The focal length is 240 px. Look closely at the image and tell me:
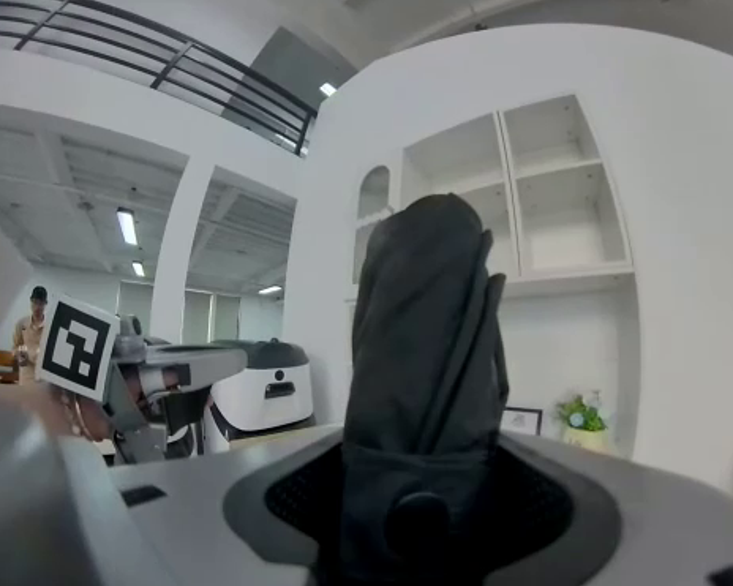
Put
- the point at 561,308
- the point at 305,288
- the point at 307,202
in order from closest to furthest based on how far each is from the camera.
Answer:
the point at 561,308 → the point at 305,288 → the point at 307,202

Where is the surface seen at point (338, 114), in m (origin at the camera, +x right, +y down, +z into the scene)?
(-0.323, -1.658, 2.000)

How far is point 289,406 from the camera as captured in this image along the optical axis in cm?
114.0

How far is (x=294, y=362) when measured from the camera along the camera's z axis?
121.4 centimetres

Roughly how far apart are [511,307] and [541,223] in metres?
0.333

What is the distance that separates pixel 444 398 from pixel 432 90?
5.782 feet

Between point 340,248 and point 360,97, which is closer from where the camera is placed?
point 340,248

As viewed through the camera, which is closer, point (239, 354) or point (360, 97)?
point (239, 354)

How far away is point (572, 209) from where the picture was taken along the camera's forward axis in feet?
2.022

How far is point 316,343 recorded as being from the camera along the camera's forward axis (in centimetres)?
150.9

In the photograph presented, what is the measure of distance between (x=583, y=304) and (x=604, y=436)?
417mm

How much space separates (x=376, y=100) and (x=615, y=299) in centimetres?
202.1

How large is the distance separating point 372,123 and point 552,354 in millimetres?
1813

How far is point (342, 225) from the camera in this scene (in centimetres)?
152.1

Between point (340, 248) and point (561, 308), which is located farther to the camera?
point (340, 248)

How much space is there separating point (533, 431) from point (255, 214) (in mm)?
2945

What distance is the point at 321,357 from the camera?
1451 mm

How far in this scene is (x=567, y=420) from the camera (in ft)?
1.405

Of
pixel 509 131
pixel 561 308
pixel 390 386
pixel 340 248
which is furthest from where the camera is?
pixel 340 248

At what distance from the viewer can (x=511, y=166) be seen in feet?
1.926

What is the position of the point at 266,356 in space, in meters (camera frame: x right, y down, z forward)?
(-0.481, 0.289, 1.101)

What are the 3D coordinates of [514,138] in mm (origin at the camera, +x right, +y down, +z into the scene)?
(531, -615, 714)

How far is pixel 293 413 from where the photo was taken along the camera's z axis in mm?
1153
